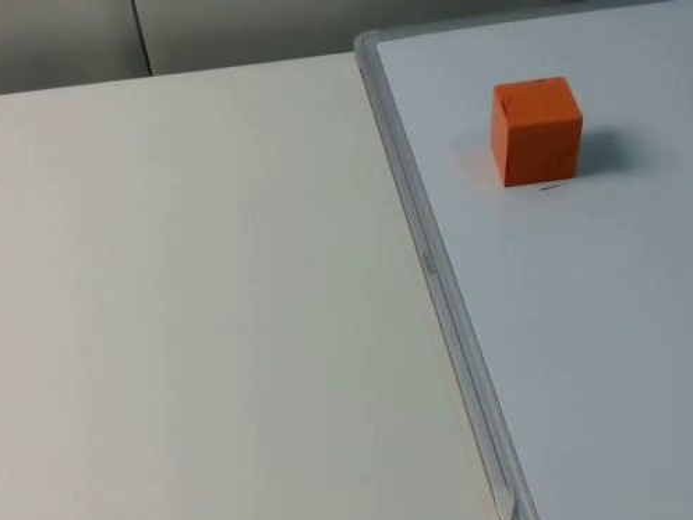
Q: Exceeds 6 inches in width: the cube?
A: No.
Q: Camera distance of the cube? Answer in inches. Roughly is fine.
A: 22
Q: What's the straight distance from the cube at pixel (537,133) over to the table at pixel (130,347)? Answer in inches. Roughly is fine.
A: 12
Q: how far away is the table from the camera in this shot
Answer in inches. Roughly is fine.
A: 21
